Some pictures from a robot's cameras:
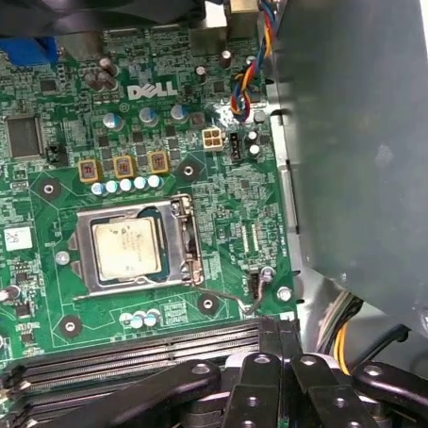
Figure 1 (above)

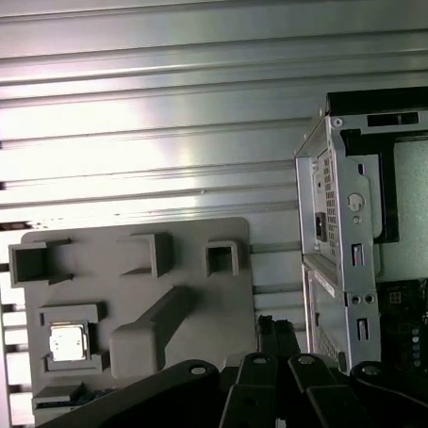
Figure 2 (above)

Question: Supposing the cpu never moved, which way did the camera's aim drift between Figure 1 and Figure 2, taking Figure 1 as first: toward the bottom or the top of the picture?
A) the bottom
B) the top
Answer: B

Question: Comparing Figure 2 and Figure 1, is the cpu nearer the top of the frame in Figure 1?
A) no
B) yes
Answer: B

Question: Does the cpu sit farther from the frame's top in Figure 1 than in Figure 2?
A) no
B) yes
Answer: A

